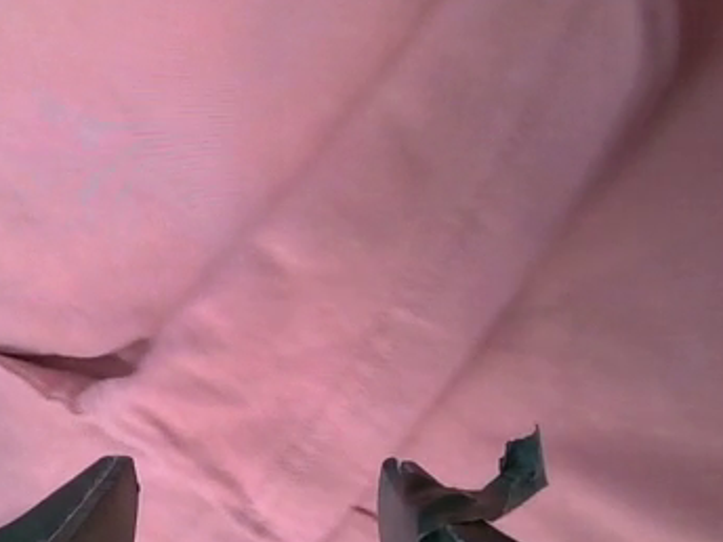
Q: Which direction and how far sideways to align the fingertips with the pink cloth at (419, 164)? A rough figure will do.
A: 3cm right.
